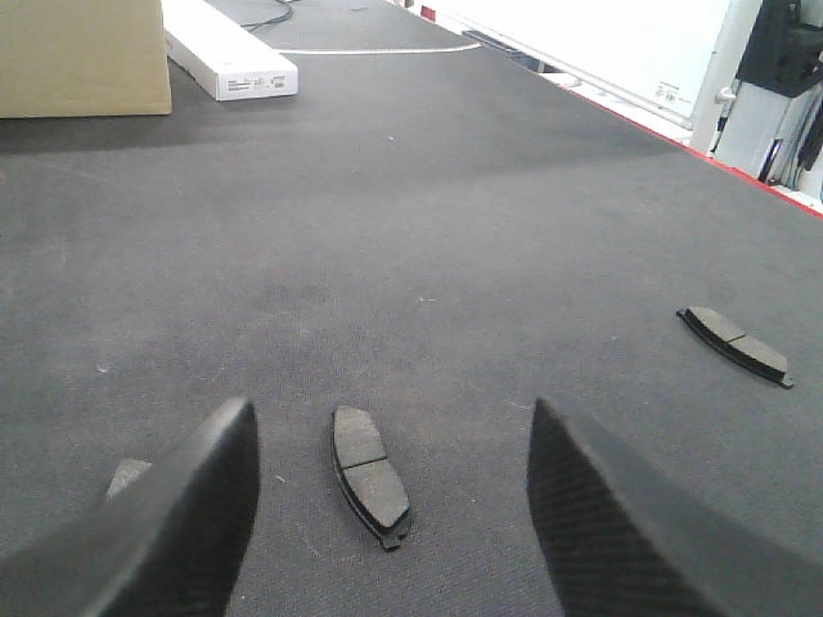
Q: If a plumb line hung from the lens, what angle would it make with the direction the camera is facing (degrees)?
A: 55°.
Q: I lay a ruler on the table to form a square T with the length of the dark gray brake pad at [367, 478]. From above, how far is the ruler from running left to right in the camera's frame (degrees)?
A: 28°.
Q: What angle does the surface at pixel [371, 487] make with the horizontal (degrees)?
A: 2°.
